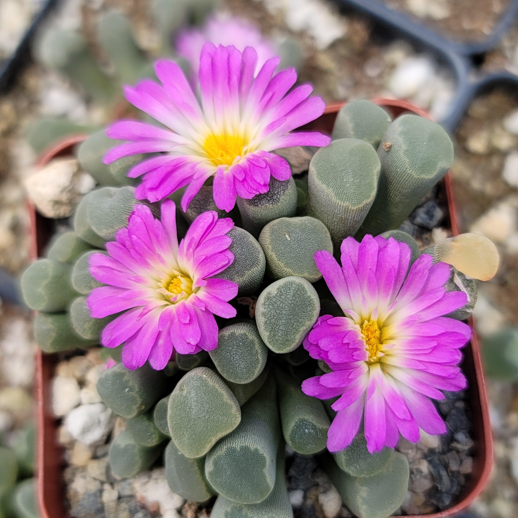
<question>What's the 3D distance the magenta flower at (216, 127) to the club-shaped succulent leaf at (247, 451)?</question>
<answer>~4.3 cm</answer>
<question>The white pebble at (58, 187) vs the club-shaped succulent leaf at (247, 451), which is nearer the lens?</question>
<answer>the club-shaped succulent leaf</answer>
<question>Range to point (387, 393)?</question>
<answer>~9.1 cm</answer>
<question>What's the depth to the yellow flower center at (372, 340)?</question>
<answer>~9.6 cm</answer>
